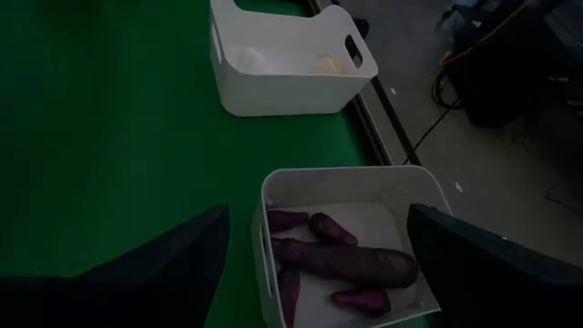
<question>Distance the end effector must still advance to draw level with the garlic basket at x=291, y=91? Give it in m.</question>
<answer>0.257</answer>
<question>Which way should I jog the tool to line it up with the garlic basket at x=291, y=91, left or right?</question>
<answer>left</answer>
